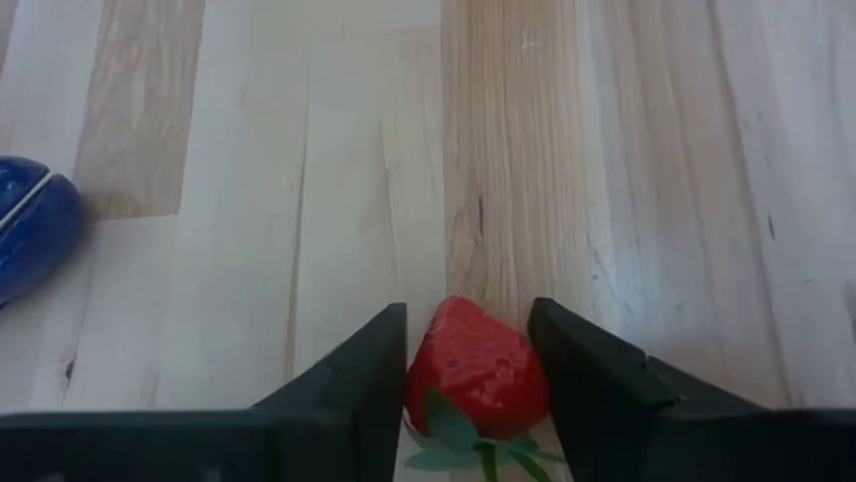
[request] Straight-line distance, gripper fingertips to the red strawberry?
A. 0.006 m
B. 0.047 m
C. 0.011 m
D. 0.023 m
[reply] D.
